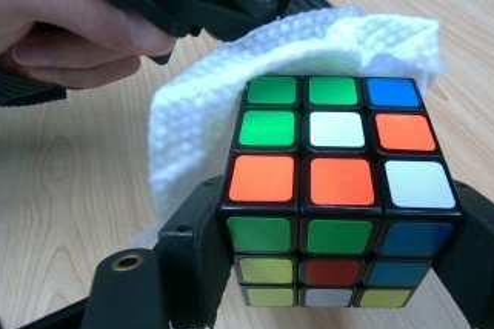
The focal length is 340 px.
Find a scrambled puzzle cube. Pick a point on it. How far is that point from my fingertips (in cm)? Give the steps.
Where the fingertips would meet: pixel (322, 203), depth ~ 11.2 cm
Scrambled puzzle cube: pixel (336, 176), depth ~ 7.2 cm
Forward = object depth - fingertip depth = 7.2 - 11.2 = -4.0 cm
Right of the fingertips ~ 0.0 cm
Down from the fingertips ~ -0.8 cm
Total distance = sqrt(forward**2 + right**2 + down**2) = sqrt((-4.0)**2 + 0.0**2 + (-0.8)**2) = 4.1 cm
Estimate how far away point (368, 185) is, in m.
0.071
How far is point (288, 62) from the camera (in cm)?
10.3
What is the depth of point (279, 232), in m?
0.072
